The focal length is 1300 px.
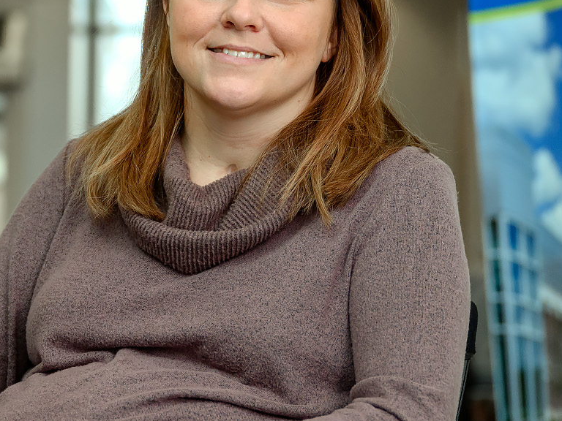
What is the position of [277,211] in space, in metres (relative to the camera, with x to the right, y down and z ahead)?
(0.00, 0.00, 1.54)

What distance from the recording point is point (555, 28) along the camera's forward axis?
3.27 metres

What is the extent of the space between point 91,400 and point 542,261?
6.50 ft

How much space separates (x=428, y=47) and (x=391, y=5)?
1012cm

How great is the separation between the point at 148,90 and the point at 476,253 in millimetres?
10137

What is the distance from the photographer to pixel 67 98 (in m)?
10.9

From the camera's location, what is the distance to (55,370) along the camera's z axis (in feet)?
5.24

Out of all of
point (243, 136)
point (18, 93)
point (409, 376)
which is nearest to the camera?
point (409, 376)

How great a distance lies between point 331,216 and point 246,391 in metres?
0.23

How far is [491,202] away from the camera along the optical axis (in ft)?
11.0

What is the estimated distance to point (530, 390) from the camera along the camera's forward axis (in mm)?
3321

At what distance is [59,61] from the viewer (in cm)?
1078

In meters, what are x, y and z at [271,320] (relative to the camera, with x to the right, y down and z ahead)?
(-0.01, 0.13, 1.50)

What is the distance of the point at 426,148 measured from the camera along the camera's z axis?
1.68 meters

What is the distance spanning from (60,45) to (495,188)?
7.90m

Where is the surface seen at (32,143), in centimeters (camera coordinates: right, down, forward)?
(-209, -56, 1080)

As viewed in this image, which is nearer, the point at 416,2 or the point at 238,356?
the point at 238,356

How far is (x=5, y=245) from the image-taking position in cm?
174

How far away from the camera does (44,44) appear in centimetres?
1076

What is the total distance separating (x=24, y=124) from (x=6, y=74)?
1.48 feet

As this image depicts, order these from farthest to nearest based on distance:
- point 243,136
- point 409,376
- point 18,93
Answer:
point 18,93 > point 243,136 > point 409,376

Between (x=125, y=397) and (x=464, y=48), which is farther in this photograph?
(x=464, y=48)

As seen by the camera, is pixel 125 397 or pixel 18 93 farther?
pixel 18 93
